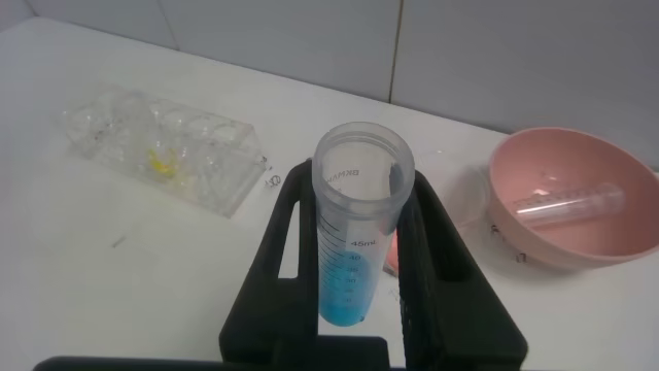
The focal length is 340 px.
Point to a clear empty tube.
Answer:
[561,204]

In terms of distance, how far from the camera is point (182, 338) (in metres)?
0.306

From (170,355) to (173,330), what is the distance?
0.071 ft

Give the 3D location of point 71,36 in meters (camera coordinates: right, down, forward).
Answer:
(-0.512, -0.305, 0.662)

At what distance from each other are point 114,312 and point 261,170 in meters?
0.213

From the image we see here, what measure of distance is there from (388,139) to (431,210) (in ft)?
0.098

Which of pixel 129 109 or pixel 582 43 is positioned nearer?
pixel 582 43

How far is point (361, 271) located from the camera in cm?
12.8

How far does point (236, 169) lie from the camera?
40.5cm

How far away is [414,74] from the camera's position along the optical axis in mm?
442

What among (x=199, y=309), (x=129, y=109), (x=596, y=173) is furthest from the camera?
(x=129, y=109)

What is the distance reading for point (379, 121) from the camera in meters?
0.468

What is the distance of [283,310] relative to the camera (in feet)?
0.236

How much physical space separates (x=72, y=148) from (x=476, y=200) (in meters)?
0.540

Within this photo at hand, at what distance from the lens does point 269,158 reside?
437mm

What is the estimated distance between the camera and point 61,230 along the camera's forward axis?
383 mm

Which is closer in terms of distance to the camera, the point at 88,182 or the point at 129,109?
the point at 88,182

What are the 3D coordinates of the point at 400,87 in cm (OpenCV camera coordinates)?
(10.2, -14.2, 46.6)
